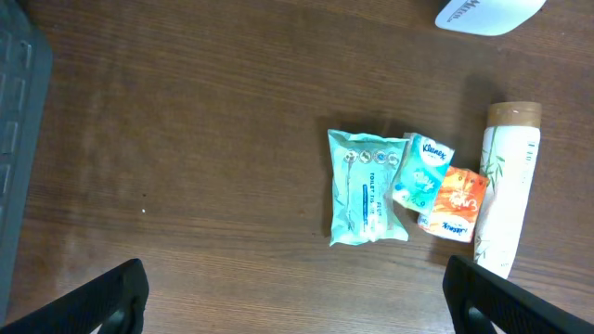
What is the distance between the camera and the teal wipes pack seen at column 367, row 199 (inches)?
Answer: 12.2 inches, roughly.
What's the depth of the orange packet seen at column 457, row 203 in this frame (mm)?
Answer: Looks like 324 millimeters.
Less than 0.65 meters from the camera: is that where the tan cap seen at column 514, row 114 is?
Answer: Yes.
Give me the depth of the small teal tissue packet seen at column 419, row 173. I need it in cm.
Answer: Close to 31.2 centimeters.
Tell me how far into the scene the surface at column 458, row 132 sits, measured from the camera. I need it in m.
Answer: Roughly 0.348 meters from the viewpoint.
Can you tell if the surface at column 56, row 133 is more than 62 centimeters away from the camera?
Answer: No.
